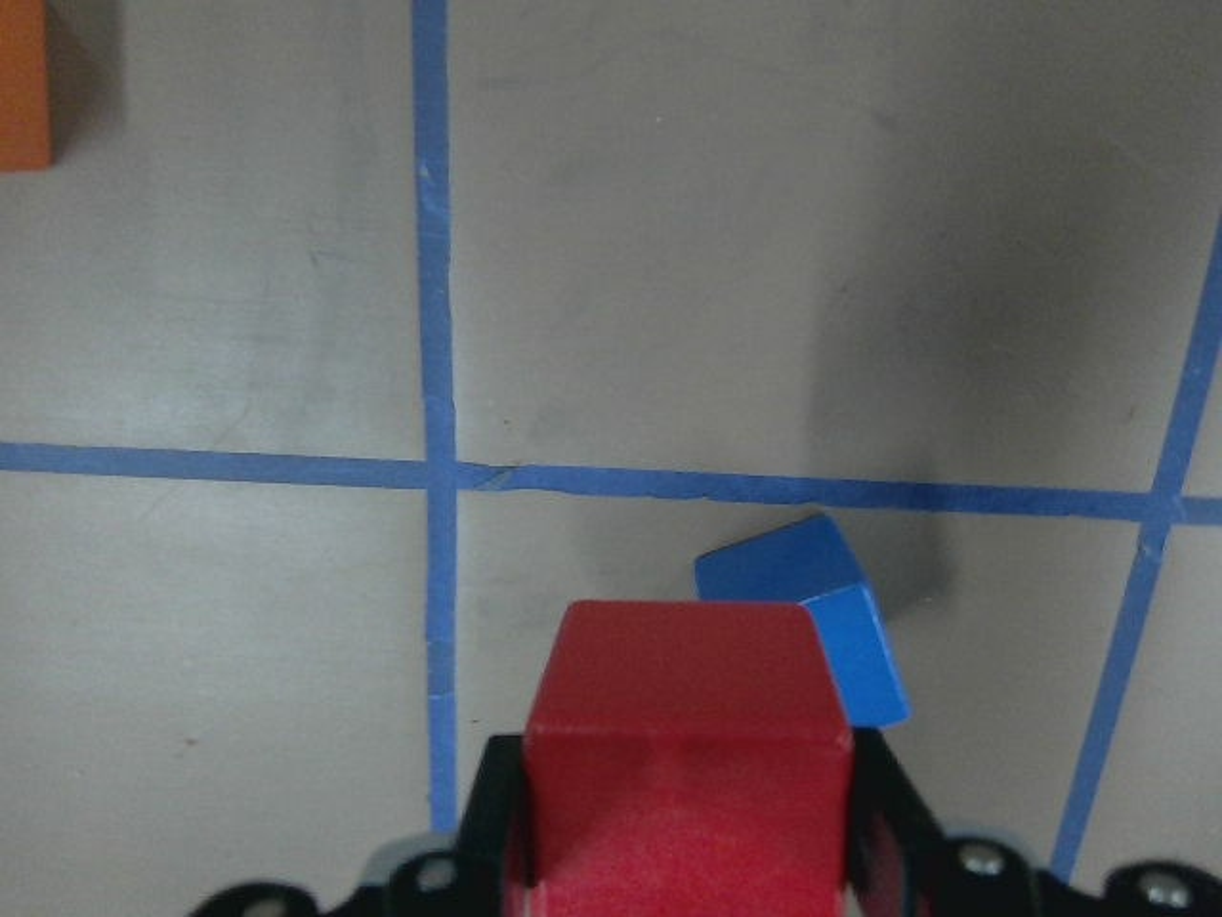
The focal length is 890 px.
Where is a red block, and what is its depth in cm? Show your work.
Pixel: (690, 736)
Endpoints: (526, 759), (850, 759)
Size in pixels = 850 − 526 = 324 px
Actual size ≈ 4.8 cm
Depth = focal length × actual size / size in pixels = 890 × 4.8 / 324 = 13.2 cm
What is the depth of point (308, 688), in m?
0.318
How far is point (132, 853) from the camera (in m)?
0.343
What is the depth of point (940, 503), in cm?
29.1
